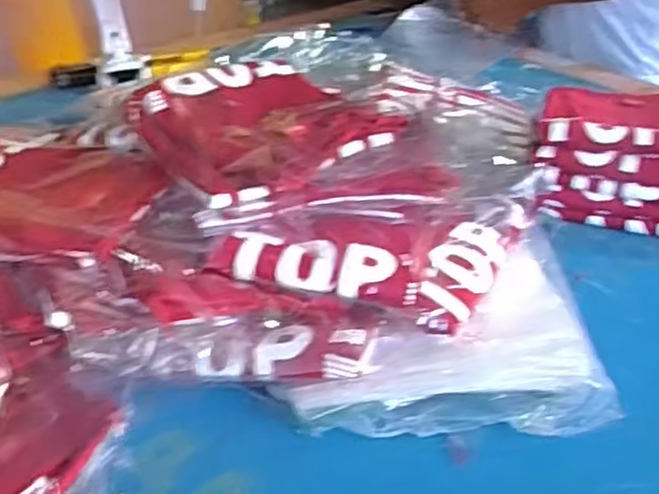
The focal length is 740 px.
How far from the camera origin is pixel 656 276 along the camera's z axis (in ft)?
2.371

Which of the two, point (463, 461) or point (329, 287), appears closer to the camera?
point (463, 461)

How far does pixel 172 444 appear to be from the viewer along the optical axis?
577 mm

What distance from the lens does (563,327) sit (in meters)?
0.633

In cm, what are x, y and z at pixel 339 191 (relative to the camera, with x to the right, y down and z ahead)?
(1.0, -5.2, 69.3)

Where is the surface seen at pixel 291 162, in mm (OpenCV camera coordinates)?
(-31, -72, 641)

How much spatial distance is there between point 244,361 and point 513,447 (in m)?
0.228

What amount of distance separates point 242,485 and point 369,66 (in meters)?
0.703

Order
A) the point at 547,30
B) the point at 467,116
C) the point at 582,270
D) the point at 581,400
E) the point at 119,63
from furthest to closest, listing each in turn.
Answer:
the point at 547,30
the point at 119,63
the point at 467,116
the point at 582,270
the point at 581,400

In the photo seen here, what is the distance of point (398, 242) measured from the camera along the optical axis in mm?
679

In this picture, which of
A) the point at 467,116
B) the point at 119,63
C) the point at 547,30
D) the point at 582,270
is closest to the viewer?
the point at 582,270

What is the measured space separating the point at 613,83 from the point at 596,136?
1.745 ft

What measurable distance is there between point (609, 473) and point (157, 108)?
532mm

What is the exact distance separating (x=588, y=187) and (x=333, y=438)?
0.426 m

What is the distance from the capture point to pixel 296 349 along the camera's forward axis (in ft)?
2.012

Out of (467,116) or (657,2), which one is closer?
(467,116)

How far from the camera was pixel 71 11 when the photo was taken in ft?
4.609

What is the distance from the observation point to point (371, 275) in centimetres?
64.1

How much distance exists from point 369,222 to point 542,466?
10.70 inches

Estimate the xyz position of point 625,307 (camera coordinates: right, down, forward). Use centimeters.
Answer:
(29.2, 6.0, 69.8)

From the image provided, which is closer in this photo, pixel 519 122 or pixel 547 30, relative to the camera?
pixel 519 122

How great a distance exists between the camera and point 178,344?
624 millimetres

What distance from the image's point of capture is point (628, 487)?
0.506 m
